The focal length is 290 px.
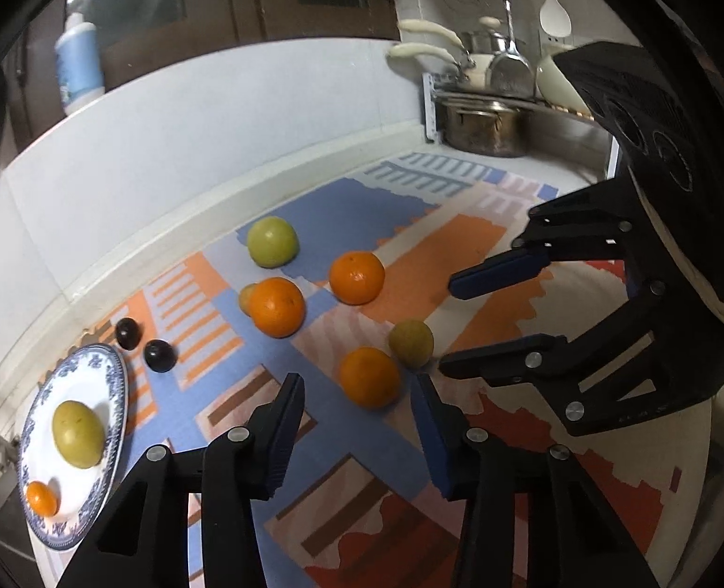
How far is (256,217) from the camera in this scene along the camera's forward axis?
34.9 centimetres

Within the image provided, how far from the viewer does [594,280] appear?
0.664ft

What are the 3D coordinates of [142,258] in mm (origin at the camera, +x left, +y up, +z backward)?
(268, 48, -277)

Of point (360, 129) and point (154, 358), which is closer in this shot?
point (154, 358)

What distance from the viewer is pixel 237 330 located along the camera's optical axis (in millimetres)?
208

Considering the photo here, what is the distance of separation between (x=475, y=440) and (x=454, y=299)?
14.4 cm

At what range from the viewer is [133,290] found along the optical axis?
0.28m

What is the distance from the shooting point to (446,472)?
0.07 m

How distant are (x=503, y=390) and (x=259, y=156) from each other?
0.40 m

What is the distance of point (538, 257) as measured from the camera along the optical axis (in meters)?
0.12

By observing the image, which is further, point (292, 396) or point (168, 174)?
point (168, 174)

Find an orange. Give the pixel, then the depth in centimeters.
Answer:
(369, 376), 13.9 centimeters

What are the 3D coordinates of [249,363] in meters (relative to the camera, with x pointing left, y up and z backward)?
(0.077, -0.047, -0.183)

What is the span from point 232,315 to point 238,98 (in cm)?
28.9

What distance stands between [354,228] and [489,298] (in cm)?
16.0

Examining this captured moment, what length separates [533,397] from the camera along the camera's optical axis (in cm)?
13.8

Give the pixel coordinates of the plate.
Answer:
[114, 388]

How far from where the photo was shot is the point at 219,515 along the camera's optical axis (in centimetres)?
4.3
